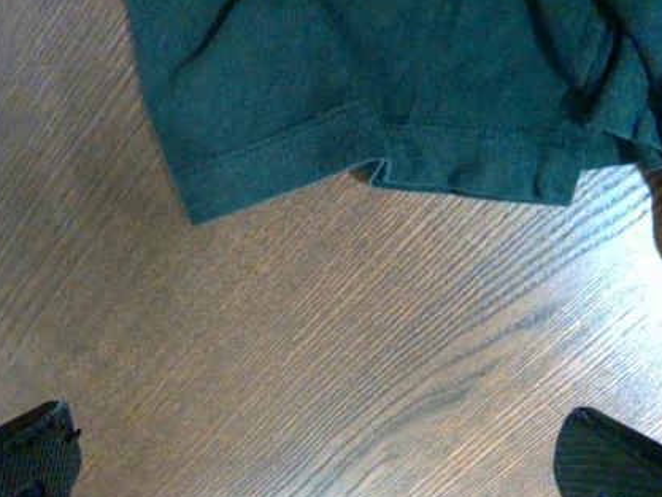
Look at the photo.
<question>Give the pixel coordinates of the dark green garment.</question>
<answer>x=448, y=70</answer>
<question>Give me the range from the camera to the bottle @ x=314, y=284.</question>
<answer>I can't see the bottle here.</answer>
